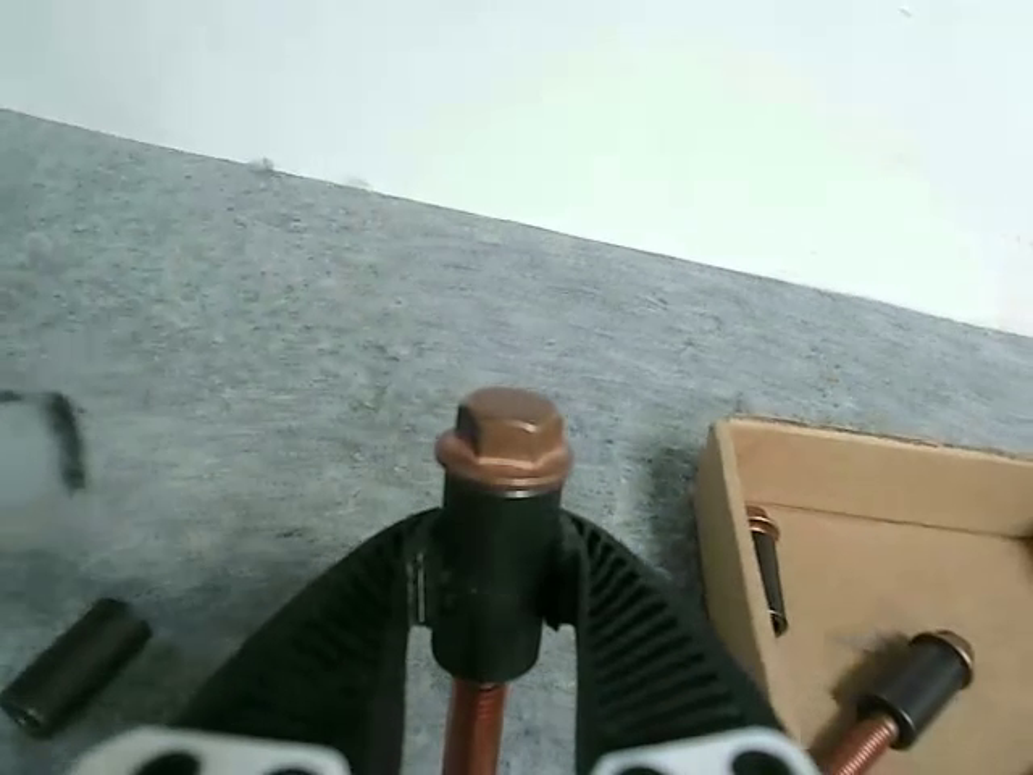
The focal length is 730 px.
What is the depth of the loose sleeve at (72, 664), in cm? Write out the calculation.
True size ~ 1.8 cm
Opposite edges: (52, 644), (100, 692)
Size in pixels = sqrt((100 - 52)**2 + (692 - 644)**2) = 68 px
Depth = focal length * true size / size in pixels = 730 * 1.8 / 68 = 19.3 cm
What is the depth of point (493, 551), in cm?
11.2
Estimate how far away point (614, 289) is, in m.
0.399
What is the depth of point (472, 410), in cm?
11.2
